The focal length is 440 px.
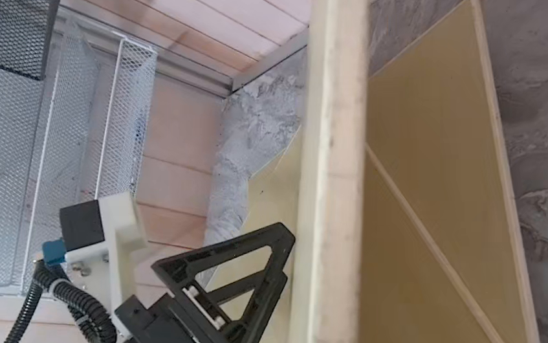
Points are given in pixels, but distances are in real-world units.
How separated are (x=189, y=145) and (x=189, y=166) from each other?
0.033 metres

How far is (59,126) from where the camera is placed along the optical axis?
2.072 ft

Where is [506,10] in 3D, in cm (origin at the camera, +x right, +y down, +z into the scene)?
(16.2, -10.2, 30.9)

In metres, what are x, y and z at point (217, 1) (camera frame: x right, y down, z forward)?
(-0.066, -0.187, 0.581)

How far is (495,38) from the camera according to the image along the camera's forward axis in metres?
0.312

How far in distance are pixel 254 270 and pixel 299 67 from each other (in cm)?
34.9

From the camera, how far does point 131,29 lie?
670 mm

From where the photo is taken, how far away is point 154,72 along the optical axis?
0.699 meters

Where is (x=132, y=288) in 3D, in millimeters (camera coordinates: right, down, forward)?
(-84, 67, 262)

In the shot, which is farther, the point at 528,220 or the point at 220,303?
the point at 528,220

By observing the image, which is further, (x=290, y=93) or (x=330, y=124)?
(x=290, y=93)

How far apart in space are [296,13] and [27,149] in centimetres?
38.5

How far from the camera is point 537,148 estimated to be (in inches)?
10.34

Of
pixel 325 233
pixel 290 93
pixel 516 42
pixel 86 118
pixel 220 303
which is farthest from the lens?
pixel 86 118

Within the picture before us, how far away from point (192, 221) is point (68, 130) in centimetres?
22.0

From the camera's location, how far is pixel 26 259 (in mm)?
595

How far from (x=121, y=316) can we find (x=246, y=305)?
0.068 meters

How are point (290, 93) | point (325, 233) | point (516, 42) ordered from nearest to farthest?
point (325, 233)
point (516, 42)
point (290, 93)

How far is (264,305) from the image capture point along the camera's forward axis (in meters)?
0.227

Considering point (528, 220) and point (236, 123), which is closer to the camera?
point (528, 220)

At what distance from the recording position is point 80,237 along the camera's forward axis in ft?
0.881

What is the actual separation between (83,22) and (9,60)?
0.109 m

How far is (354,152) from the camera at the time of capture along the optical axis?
7.5cm
